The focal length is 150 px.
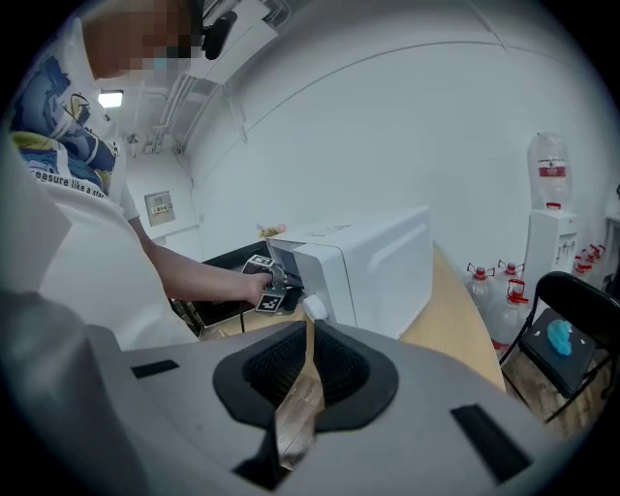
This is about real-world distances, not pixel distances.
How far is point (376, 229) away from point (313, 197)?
102.1cm

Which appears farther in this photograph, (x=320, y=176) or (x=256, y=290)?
(x=320, y=176)

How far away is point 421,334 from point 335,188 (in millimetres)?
999

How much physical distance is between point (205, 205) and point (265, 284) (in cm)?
254.9

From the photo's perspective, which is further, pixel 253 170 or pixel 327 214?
pixel 253 170

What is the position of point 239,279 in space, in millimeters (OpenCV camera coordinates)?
(-158, 72, 301)

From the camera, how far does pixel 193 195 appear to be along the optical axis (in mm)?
2302

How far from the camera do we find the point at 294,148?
3.569 feet

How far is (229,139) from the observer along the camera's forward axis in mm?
1467

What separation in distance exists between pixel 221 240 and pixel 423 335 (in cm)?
248.8

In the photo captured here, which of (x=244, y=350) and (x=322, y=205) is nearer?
(x=244, y=350)

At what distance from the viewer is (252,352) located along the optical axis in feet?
0.200

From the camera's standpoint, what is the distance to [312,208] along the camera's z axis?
46.12 inches

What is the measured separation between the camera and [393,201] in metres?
0.863

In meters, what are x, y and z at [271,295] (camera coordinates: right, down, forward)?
(-0.085, 0.105, 0.301)

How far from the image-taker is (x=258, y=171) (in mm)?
1355

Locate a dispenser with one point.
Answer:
[549, 242]

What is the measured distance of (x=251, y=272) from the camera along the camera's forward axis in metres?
0.365
